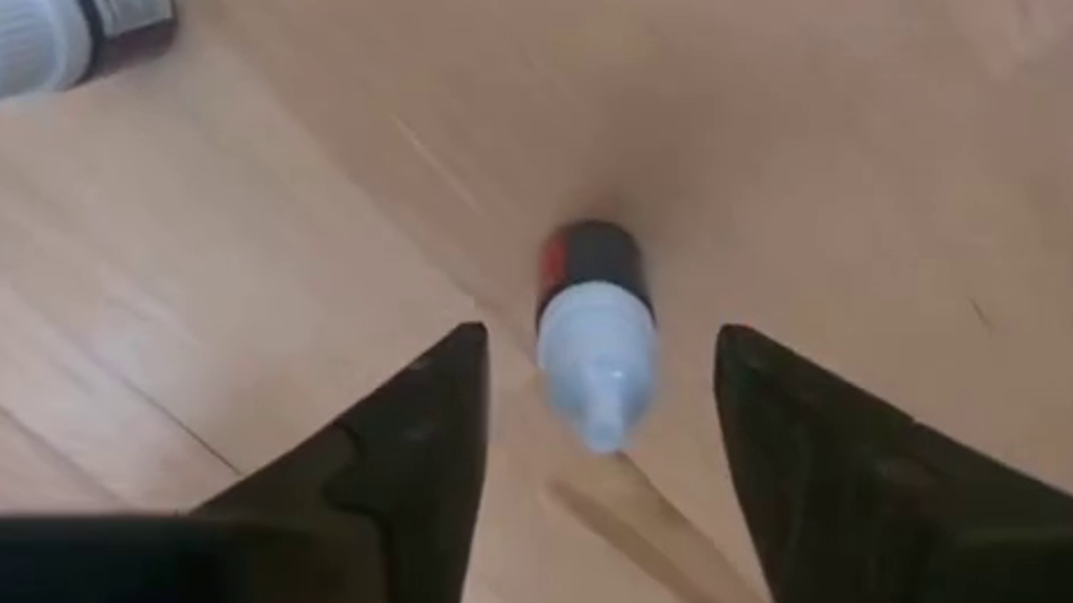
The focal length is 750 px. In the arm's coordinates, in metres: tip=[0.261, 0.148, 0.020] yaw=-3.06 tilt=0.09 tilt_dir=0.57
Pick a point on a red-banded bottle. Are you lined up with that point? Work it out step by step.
Red-banded bottle: pixel (595, 329)
Spot straight below the gripper: (622, 359)
Error right in the picture: about -0.004 m
Error up in the picture: about 0.005 m
Picture right, in the arm's axes = (cos(yaw), sin(yaw)) = (cos(-3.06), sin(-3.06)) = (-0.997, -0.082)
Picture up, in the arm's axes = (-sin(yaw), cos(yaw)) = (0.082, -0.997)
Move = error right * picture right + error up * picture up = -0.004 * (-0.997, -0.082) + 0.005 * (0.082, -0.997) = (0.004, -0.005) m
Target = tip + move = (0.261, 0.148) + (0.004, -0.005) = (0.265, 0.143) m
Distance to move = sqrt(0.004^2 + (-0.005)^2) = 0.006 m
Lined up (within 0.02 m)? 0.006 < 0.02, so yes
